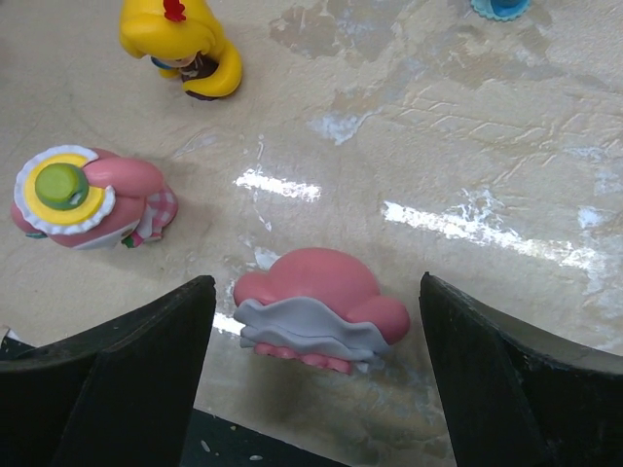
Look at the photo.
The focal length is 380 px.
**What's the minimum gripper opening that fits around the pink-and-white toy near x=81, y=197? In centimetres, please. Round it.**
4 cm

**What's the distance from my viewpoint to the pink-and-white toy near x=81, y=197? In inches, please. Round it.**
5 in

